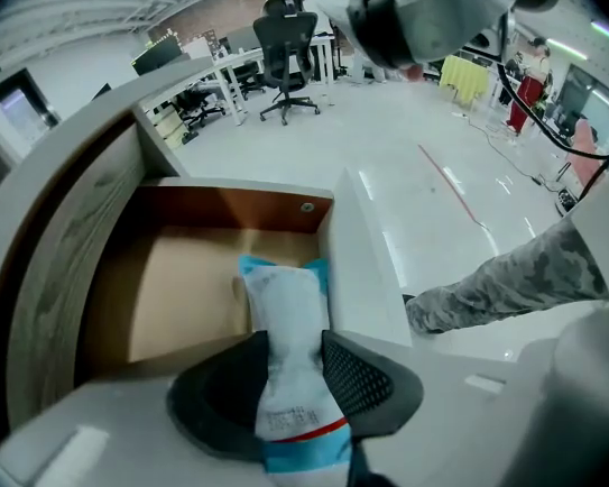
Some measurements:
Looking at this photo, what's the depth of the spot at (369, 132), in millimeters?

1281 mm

What's nearer the camera in this picture, the spot at (303, 208) or the spot at (372, 269)?

the spot at (372, 269)

Taking the packet at pixel (282, 292) as the closer one, how much farther is the spot at (321, 221), in millimeters?

67 mm

